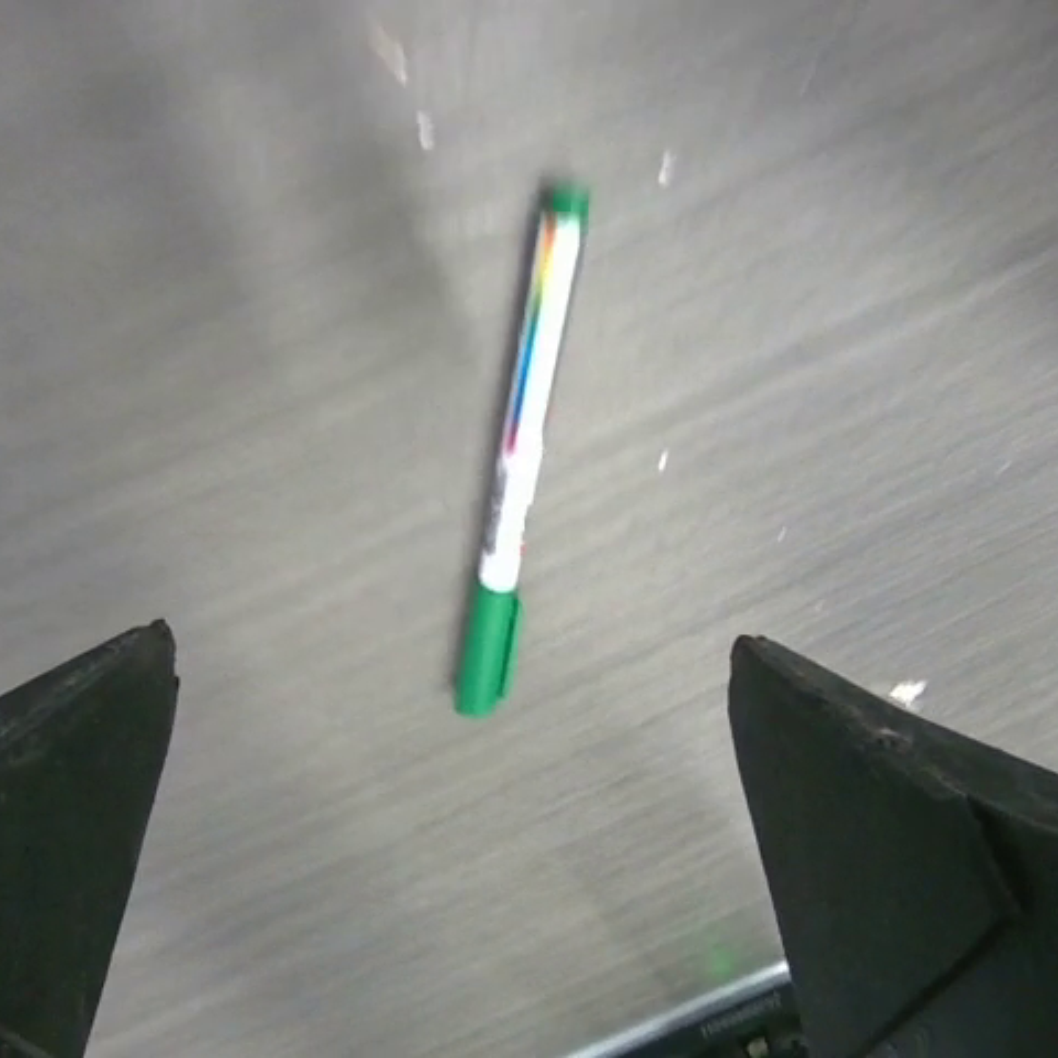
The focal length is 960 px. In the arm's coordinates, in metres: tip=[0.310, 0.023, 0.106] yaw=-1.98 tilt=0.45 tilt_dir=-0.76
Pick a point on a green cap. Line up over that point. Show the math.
Green cap: pixel (488, 655)
Going straight down, the gripper lands at: (388, 437)
Offset right in the picture ~ 0.026 m
Offset up in the picture ~ -0.065 m
Picture right, in the arm's axes = (cos(yaw), sin(yaw)) = (cos(-1.98), sin(-1.98)) = (-0.398, -0.917)
Picture up, in the arm's axes = (-sin(yaw), cos(yaw)) = (0.917, -0.398)
Move = offset right * picture right + offset up * picture up = 0.026 * (-0.398, -0.917) + (-0.065) * (0.917, -0.398) = (-0.070, 0.002) m
New position = tip + move = (0.310, 0.023) + (-0.070, 0.002) = (0.240, 0.025) m
Distance to move = sqrt((-0.070)**2 + 0.002**2) = 0.070 m
Lined up before moving (within 0.02 m)? 0.070 >= 0.02, so no
